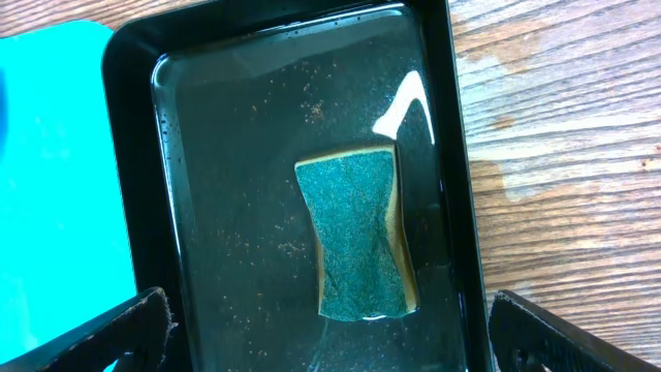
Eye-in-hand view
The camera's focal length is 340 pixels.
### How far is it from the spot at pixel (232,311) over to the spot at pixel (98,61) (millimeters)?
That's roughly 192 millimeters.

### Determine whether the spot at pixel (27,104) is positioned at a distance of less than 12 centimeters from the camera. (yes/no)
No

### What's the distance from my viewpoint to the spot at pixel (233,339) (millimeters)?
The camera is 215 millimeters from the spot at pixel (233,339).

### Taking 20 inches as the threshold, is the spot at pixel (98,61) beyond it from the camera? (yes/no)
No

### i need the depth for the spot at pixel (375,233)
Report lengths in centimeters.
The camera is 16.9 centimeters from the spot at pixel (375,233).

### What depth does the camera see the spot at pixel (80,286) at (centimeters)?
Its depth is about 23.9 centimeters.

